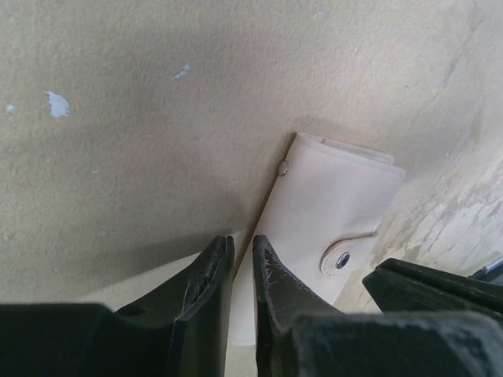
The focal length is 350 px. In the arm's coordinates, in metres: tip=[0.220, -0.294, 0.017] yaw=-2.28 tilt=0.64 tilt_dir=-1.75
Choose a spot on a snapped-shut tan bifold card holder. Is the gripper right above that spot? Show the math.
Snapped-shut tan bifold card holder: at (338, 180)
Spot straight below the gripper: (231, 231)
Offset right in the image ≈ 0.047 m
Offset up in the image ≈ 0.019 m
Image right, in the arm's axes = (cos(yaw), sin(yaw)) = (cos(-2.28), sin(-2.28)) = (-0.651, -0.759)
Image up, in the arm's axes = (-sin(yaw), cos(yaw)) = (0.759, -0.651)
Move = offset right · image right + offset up · image up = 0.047 · (-0.651, -0.759) + 0.019 · (0.759, -0.651) = (-0.016, -0.048) m
Goal = tip + move = (0.220, -0.294) + (-0.016, -0.048) = (0.204, -0.342) m
Length of the move = √((-0.016)² + (-0.048)²) = 0.051 m
Lined up (within 0.02 m)? 0.051 ≥ 0.02, so no
